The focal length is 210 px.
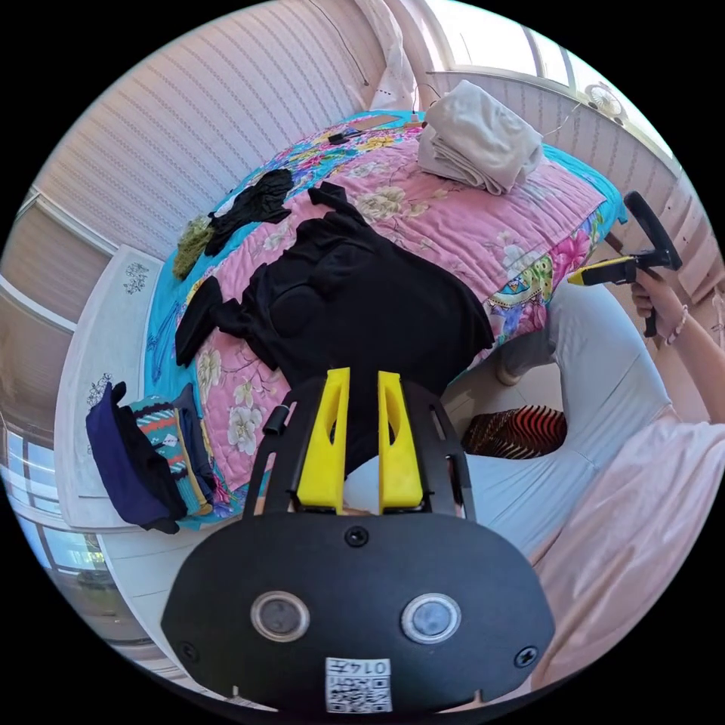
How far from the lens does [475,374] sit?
0.94 m

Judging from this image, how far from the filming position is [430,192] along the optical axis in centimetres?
51.5

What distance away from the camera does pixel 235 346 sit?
58.9cm

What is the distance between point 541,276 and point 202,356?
1115 millimetres

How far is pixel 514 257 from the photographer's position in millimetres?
394

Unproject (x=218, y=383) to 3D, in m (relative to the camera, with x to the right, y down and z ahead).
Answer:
(-0.459, 0.041, 0.571)

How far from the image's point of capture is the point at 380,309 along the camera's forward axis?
45.4 cm

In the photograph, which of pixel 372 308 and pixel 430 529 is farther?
pixel 372 308

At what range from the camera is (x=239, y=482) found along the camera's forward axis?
0.48 metres

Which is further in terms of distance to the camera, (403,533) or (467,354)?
(467,354)

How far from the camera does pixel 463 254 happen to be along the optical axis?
16.95 inches

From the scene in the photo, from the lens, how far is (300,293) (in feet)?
1.68

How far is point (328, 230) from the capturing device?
1.898ft

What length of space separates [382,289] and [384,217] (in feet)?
0.96

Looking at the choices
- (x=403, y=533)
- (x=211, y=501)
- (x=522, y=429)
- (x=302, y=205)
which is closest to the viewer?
(x=403, y=533)

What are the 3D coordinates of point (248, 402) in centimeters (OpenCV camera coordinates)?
(-30.6, 8.6, 50.5)

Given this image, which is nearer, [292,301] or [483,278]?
[483,278]

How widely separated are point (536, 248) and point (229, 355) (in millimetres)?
924

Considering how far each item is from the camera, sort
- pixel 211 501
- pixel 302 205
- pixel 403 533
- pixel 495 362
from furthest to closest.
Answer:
pixel 495 362 → pixel 302 205 → pixel 211 501 → pixel 403 533

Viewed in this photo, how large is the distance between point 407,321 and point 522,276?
31.5cm

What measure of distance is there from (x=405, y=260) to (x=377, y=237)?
11.8cm

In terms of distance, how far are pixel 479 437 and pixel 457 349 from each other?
0.34m

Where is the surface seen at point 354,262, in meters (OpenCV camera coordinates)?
(-0.028, -0.271, 0.497)
